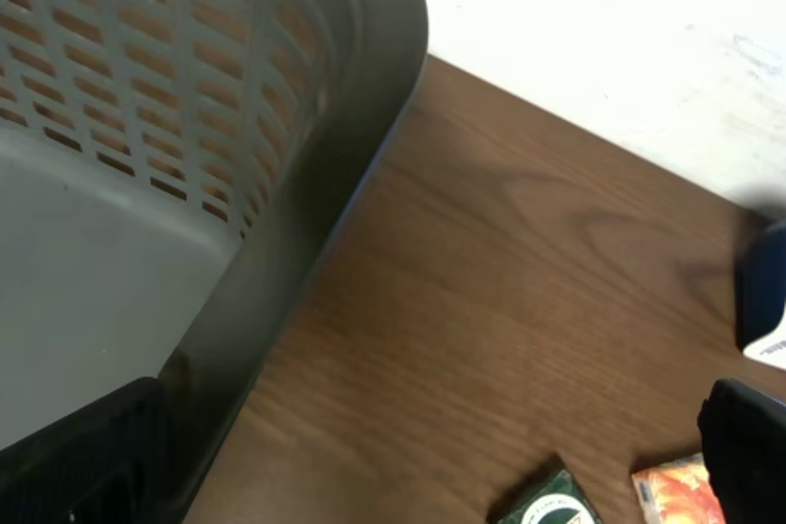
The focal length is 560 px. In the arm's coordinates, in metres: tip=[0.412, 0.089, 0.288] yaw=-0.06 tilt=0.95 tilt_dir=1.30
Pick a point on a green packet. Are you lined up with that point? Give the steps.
Green packet: at (552, 495)
Going straight down, the gripper lands at: (287, 471)
Error right in the picture ≈ 0.169 m
Error up in the picture ≈ -0.012 m
Picture right, in the arm's axes = (cos(yaw), sin(yaw)) = (cos(-0.06), sin(-0.06)) = (0.998, -0.060)
Picture up, in the arm's axes = (-sin(yaw), cos(yaw)) = (0.060, 0.998)
Move = error right × picture right + error up × picture up = 0.169 × (0.998, -0.060) + (-0.012) × (0.060, 0.998) = (0.168, -0.022) m
Target = tip + move = (0.412, 0.089) + (0.168, -0.022) = (0.580, 0.067) m
Distance to move = √(0.168² + (-0.022)²) = 0.169 m
Lined up (within 0.02 m)? 0.169 ≥ 0.02, so no
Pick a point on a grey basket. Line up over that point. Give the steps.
Grey basket: at (148, 62)
Going straight down, the gripper lands at: (287, 471)
Error right in the picture ≈ -0.097 m
Error up in the picture ≈ 0.165 m
Picture right, in the arm's axes = (cos(yaw), sin(yaw)) = (cos(-0.06), sin(-0.06)) = (0.998, -0.060)
Picture up, in the arm's axes = (-sin(yaw), cos(yaw)) = (0.060, 0.998)
Move = error right × picture right + error up × picture up = -0.097 × (0.998, -0.060) + 0.165 × (0.060, 0.998) = (-0.087, 0.170) m
Target = tip + move = (0.412, 0.089) + (-0.087, 0.170) = (0.325, 0.259) m
Distance to move = √((-0.087)² + 0.170²) = 0.191 m
Lined up already (within 0.02 m)? 0.191 ≥ 0.02, so no
